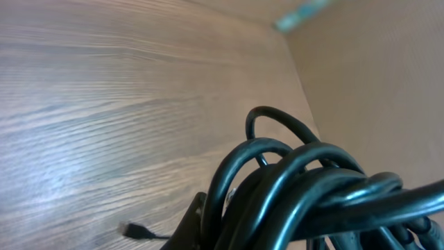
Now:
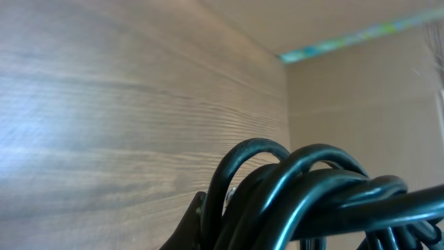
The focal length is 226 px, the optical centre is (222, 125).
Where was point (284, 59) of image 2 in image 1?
[280, 27]
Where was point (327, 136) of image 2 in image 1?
[345, 92]
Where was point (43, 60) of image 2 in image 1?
[64, 106]
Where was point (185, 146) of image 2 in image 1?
[210, 143]
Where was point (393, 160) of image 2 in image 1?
[420, 98]
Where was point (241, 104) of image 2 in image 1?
[251, 86]
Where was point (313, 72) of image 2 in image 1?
[314, 32]
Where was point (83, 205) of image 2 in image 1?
[138, 221]
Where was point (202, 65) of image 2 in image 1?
[204, 61]
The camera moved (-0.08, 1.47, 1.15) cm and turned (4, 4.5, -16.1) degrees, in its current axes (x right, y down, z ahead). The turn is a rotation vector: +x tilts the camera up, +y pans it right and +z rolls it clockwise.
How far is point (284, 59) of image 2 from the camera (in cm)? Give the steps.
In image 1: (280, 27)
Lens distortion: small
Without the rotation = (280, 27) rotated by (-4, -4.5, 16.1) degrees = (282, 63)
Disparity in y = 63 - 59 = 4 px, too small to triangulate
Depth ≈ 89.9 cm
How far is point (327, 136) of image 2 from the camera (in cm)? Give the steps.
In image 1: (345, 92)
Lens distortion: small
Without the rotation = (345, 92) rotated by (-4, -4.5, 16.1) degrees = (325, 140)
Disparity in y = 140 - 136 = 4 px, too small to triangulate
Depth ≈ 77.6 cm
